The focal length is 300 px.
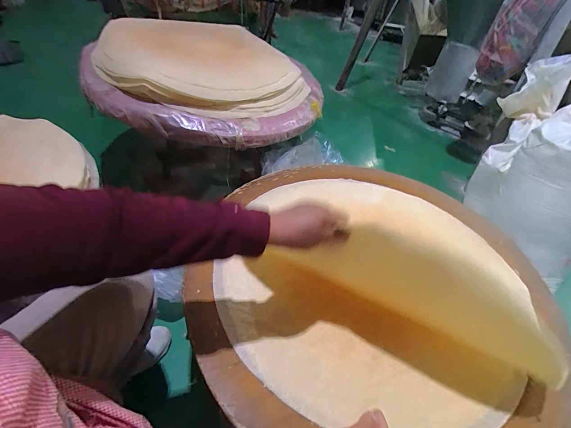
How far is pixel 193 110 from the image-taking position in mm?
832

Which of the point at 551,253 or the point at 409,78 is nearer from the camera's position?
the point at 551,253

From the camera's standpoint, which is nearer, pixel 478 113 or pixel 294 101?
pixel 294 101

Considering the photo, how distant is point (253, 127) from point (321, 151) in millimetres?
593

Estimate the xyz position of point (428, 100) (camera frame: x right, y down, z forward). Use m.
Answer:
(0.890, -0.705, 1.837)

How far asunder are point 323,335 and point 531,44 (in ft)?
4.340

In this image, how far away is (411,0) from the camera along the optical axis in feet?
6.357

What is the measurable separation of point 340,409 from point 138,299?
36.4cm

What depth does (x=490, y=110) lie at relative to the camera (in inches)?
62.37

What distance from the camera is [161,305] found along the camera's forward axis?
855 millimetres

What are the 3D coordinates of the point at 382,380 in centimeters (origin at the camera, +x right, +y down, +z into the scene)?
(15.9, 27.3, 48.2)

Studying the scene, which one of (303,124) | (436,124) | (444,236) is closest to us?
(444,236)

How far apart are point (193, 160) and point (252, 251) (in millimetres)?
1050

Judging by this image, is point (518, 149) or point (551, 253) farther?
point (518, 149)

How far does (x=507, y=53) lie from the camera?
3.636 feet

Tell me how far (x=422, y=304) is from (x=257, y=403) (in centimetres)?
33.2

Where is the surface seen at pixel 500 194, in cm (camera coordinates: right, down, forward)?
(80.2, -7.3, 110.0)

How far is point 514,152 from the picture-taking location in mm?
1116

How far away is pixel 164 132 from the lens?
2.663ft

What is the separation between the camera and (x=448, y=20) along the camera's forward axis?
1.589m

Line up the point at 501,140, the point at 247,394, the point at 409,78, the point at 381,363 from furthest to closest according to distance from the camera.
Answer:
the point at 409,78, the point at 501,140, the point at 381,363, the point at 247,394

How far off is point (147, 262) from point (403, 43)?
2.692 m

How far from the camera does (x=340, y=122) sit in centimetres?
170.4
